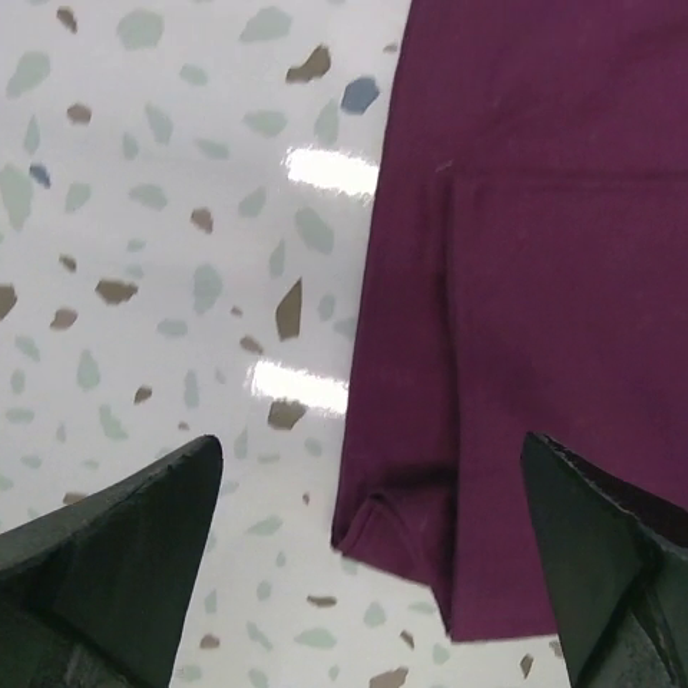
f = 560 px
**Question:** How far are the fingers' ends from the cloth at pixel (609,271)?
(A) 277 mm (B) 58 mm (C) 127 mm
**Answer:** (C)

